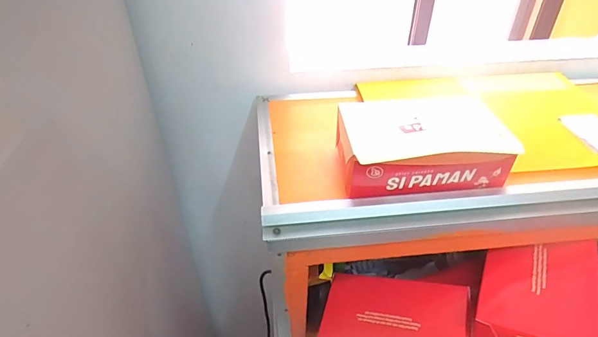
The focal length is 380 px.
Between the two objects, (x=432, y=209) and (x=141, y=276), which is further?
(x=141, y=276)

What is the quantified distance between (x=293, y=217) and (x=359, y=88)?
302 millimetres

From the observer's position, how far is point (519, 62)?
65.0cm

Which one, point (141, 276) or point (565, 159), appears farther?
point (141, 276)

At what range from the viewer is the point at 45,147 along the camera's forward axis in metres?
0.446

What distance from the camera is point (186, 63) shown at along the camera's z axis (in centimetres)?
62.2

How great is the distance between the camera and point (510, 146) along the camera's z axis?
0.389 meters

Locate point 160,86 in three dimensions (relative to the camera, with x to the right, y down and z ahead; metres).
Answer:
(-0.220, -0.130, 0.611)

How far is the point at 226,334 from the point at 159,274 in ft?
1.150

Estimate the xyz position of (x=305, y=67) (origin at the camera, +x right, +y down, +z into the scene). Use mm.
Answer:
(10, -163, 622)

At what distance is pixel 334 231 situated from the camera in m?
0.412

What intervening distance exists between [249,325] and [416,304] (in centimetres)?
72.3

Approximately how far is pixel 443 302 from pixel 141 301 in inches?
23.97

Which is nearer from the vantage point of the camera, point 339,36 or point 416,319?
point 416,319

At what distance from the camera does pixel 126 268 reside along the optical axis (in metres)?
0.729

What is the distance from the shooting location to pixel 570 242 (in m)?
0.451

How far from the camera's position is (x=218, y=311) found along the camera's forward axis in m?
1.015

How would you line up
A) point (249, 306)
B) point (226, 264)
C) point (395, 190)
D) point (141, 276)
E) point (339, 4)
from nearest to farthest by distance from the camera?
point (395, 190), point (339, 4), point (141, 276), point (226, 264), point (249, 306)

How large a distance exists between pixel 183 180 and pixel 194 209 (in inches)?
3.32

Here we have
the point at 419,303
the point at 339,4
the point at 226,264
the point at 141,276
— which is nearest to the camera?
the point at 419,303

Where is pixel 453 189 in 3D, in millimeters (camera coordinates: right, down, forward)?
(169, 23, 419)

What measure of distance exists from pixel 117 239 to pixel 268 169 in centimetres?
36.3

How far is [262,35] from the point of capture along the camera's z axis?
2.230 ft
